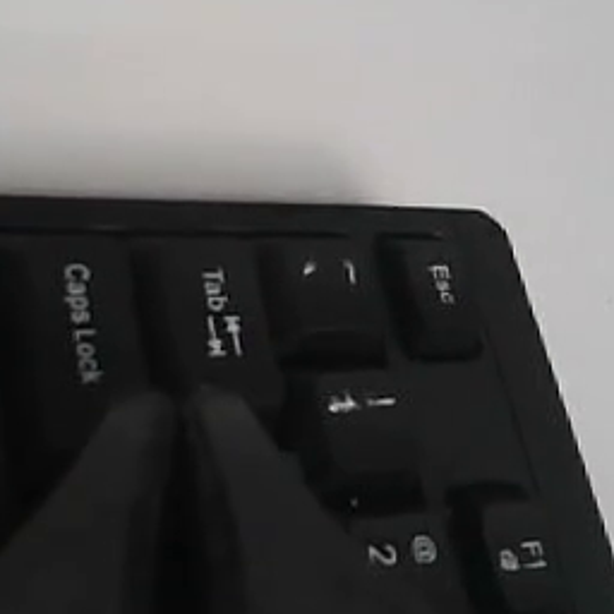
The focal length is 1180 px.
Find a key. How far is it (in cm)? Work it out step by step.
Pixel: (324, 308)
Edges: (315, 240), (334, 366)
Size in the image = sqrt((334 - 315)^2 + (366 - 240)^2) = 127 px
Real size: about 1.8 cm
Depth = focal length * real size / size in the image = 1180 * 1.8 / 127 = 16.7 cm
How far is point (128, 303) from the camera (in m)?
0.146
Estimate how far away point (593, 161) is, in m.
0.236
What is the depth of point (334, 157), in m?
0.204
